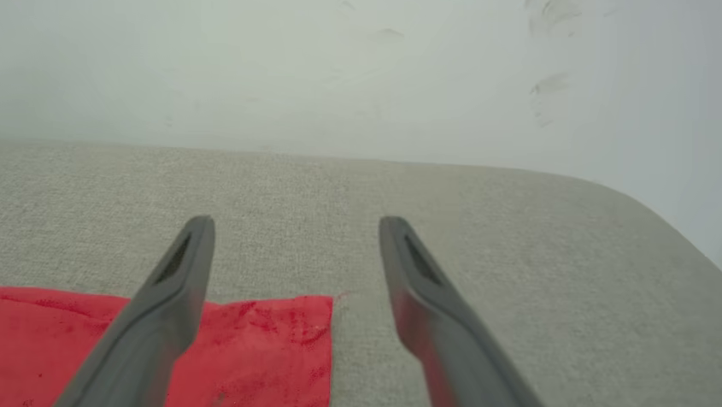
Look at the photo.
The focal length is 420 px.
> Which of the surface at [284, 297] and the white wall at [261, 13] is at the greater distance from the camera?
the white wall at [261, 13]
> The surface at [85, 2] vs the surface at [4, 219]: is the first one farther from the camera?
yes
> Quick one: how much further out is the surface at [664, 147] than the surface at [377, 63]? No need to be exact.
11 cm
